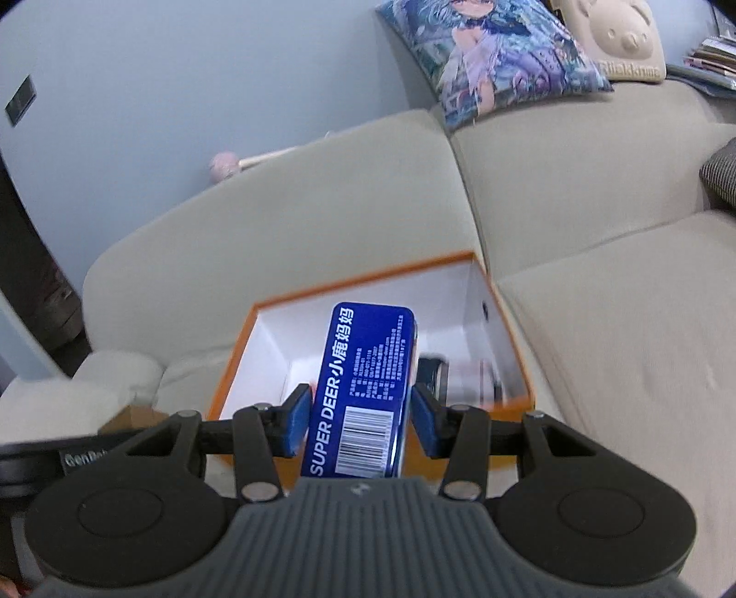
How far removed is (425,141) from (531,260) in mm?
269

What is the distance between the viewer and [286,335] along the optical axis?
47.0 cm

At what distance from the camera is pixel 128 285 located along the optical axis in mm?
648

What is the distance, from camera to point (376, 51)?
56.2 centimetres

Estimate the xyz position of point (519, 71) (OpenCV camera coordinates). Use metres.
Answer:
(0.250, -0.386, 0.413)

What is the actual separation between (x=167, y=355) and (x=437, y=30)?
85.6cm

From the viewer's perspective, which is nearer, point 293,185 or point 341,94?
point 293,185

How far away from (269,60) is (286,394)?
0.656 meters

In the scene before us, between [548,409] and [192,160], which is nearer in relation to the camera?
[548,409]

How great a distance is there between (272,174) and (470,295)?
39.2 centimetres

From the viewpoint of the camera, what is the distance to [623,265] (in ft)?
1.445

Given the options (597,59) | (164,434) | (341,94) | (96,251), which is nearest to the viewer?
(164,434)

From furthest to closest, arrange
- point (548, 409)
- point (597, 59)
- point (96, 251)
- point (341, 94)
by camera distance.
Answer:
point (96, 251) > point (341, 94) > point (597, 59) > point (548, 409)

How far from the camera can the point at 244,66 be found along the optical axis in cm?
56.6

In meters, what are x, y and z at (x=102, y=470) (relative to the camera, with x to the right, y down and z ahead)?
(-0.056, 0.034, 0.052)

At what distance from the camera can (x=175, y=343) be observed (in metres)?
0.674

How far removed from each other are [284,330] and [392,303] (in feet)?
0.500

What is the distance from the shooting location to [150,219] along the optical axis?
0.756 meters

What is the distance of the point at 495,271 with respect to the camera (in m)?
0.557

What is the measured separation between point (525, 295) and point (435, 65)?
0.413 m

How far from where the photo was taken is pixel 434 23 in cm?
43.5

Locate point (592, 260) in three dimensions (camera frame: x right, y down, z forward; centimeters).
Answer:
(38.2, -8.6, 48.1)

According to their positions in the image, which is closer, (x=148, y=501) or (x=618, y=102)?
(x=148, y=501)
